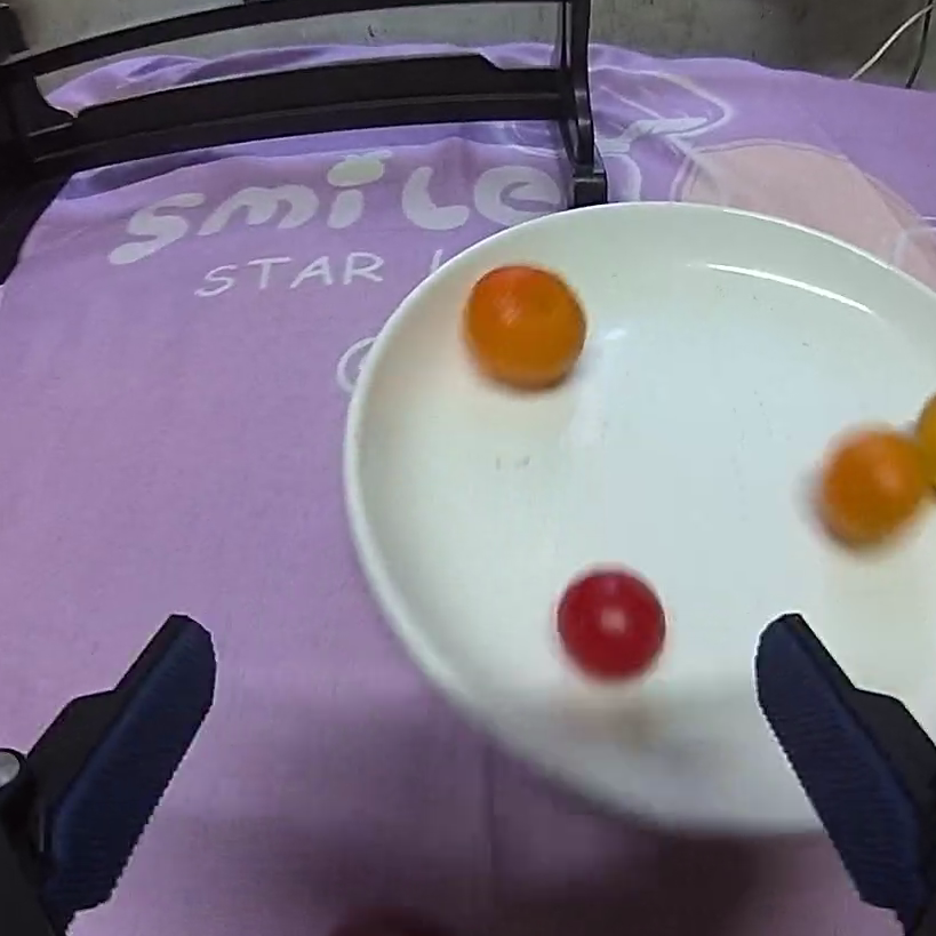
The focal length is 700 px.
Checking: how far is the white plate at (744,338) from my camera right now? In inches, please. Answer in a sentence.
The white plate at (744,338) sits 10.6 inches from the camera.
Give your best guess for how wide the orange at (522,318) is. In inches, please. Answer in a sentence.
The true width of the orange at (522,318) is 1.6 inches.
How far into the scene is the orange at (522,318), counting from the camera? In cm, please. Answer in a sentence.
The camera is separated from the orange at (522,318) by 23.0 centimeters.
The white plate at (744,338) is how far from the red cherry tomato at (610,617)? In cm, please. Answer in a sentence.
The distance of the red cherry tomato at (610,617) from the white plate at (744,338) is about 15.0 centimeters.
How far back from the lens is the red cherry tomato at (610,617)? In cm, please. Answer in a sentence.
The red cherry tomato at (610,617) lies at roughly 16.9 centimeters from the camera.
